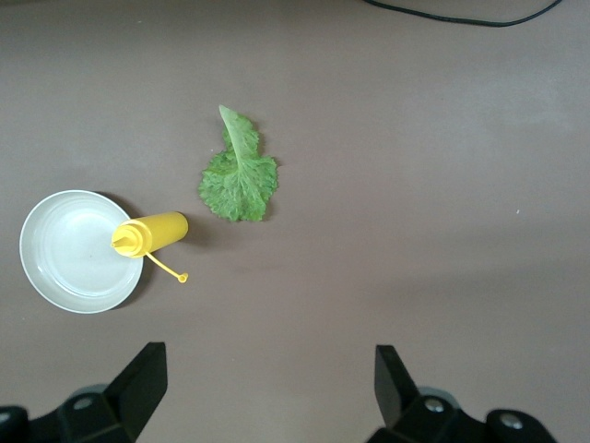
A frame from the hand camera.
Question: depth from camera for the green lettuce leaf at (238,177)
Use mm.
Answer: The depth is 539 mm.

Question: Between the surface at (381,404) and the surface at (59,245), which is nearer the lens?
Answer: The surface at (381,404) is closer.

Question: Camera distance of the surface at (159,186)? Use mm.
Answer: Looks like 562 mm.

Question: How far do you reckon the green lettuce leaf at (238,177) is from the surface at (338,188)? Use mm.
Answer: Looks like 154 mm.

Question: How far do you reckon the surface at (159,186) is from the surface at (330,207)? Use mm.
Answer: I'd say 272 mm.

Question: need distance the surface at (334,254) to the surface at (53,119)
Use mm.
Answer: roughly 490 mm

